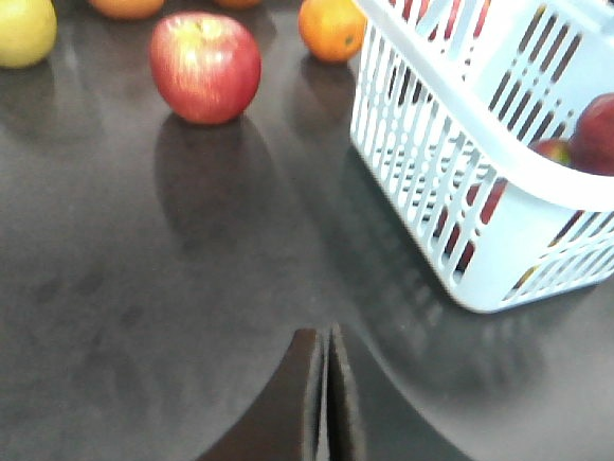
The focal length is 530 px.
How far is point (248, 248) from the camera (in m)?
0.385
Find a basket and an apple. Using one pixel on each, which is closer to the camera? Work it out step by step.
Basket: pixel (513, 228), depth ≈ 30.6 cm
Apple: pixel (205, 57), depth ≈ 42.7 cm
Depths: 30.6 < 42.7
Closer to the camera: basket
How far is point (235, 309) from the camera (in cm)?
34.6
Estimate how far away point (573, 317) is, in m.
0.391
